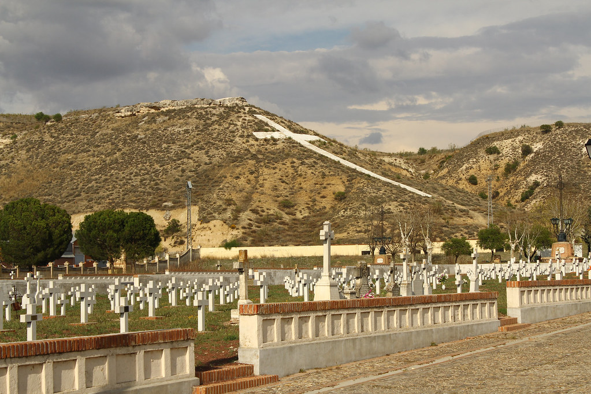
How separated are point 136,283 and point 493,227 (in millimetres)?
42999

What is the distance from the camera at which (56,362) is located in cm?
740

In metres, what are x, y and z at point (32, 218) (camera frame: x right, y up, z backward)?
(-19.32, -1.55, -50.78)

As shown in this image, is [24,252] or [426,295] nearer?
[426,295]

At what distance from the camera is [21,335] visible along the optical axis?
13898 millimetres

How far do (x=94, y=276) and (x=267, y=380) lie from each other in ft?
98.9

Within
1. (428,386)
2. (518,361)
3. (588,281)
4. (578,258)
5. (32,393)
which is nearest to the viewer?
(32,393)

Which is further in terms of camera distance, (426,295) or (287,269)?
(287,269)

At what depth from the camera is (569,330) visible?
56.8 feet

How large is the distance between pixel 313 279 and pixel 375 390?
2408 cm

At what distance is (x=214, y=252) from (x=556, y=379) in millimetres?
52191

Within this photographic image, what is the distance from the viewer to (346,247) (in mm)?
59250

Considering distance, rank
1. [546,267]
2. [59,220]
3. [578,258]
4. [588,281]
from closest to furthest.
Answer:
[588,281]
[546,267]
[578,258]
[59,220]

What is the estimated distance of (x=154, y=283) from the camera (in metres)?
28.6

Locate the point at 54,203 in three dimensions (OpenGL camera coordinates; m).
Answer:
(-27.55, -0.69, -79.00)

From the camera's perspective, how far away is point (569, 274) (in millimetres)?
35031

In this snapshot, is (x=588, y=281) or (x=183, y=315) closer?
(x=183, y=315)

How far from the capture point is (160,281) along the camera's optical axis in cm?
3297

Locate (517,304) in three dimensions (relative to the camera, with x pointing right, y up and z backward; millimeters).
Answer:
(6021, -2924, -18797)

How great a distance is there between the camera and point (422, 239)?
6362 cm

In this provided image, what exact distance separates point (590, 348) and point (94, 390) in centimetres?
1000

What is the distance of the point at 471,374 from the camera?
1086 cm

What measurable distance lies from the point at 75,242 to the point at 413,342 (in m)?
59.0
